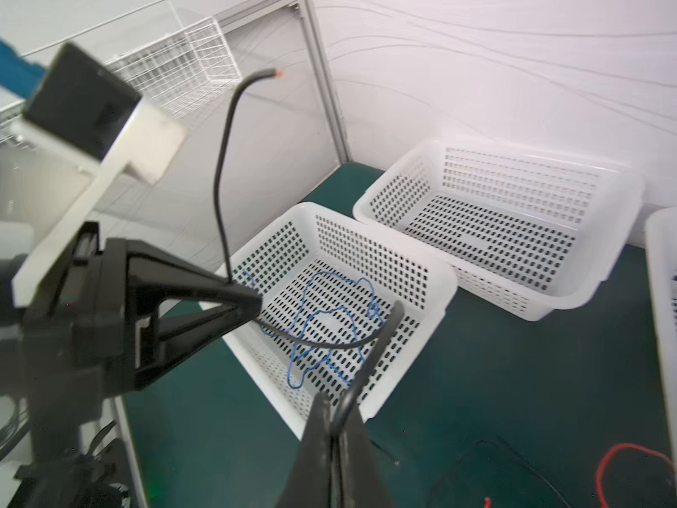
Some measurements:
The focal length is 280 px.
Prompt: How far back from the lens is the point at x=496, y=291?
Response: About 15 inches.

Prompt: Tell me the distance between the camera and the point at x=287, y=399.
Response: About 13 inches.

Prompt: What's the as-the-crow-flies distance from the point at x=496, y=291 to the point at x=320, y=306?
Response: About 11 inches.

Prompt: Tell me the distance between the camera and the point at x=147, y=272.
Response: About 6 inches.

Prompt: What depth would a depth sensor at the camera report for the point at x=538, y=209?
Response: About 20 inches.

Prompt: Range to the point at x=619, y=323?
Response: About 15 inches.

